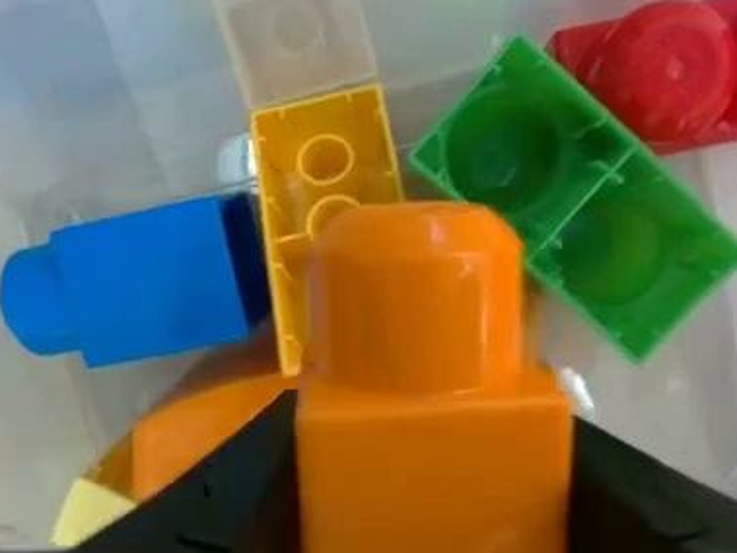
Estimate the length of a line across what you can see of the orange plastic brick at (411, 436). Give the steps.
Physical size ≈ 3.2 cm
Edge pixels: (296, 436), (570, 436)
Size in the image = 570 - 296 = 274 px
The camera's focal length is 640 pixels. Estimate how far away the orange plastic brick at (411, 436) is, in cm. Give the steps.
Depth = focal length · physical size / size in the image = 640 · 3.2 / 274 = 7.5 cm
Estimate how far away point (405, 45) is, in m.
0.158
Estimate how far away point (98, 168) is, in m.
0.167
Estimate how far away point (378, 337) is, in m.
0.075
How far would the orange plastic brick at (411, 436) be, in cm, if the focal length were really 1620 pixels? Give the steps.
Depth = focal length · physical size / size in the image = 1620 · 3.2 / 274 = 18.9 cm
